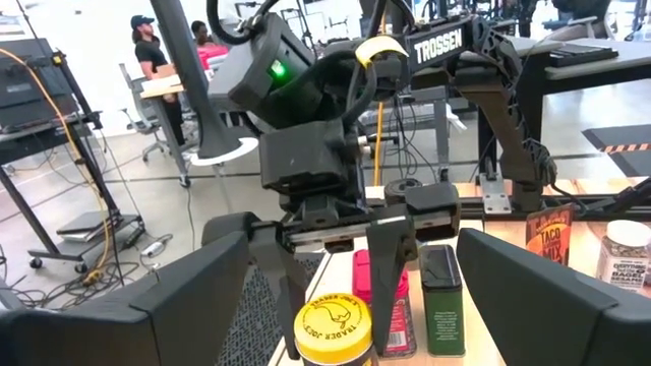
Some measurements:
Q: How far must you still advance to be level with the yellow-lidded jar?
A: 7cm
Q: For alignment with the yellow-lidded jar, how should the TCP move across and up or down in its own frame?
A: left: 1cm and down: 9cm
